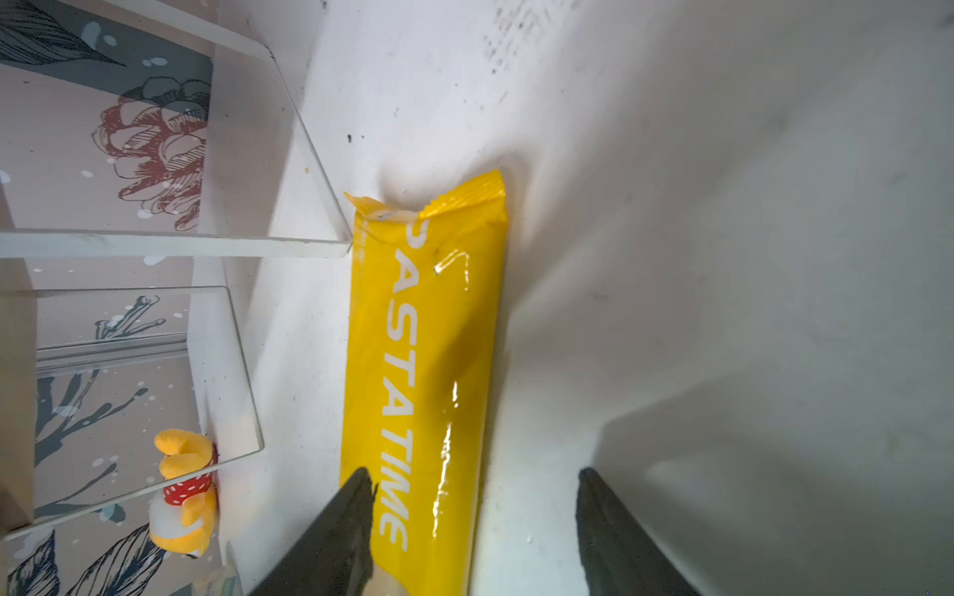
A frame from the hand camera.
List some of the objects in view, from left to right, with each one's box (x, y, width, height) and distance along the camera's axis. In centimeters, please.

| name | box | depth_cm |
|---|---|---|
| yellow toy figurine | [149, 429, 68, 129] | 52.7 |
| yellow pasta packet | [340, 171, 168, 425] | 11.8 |

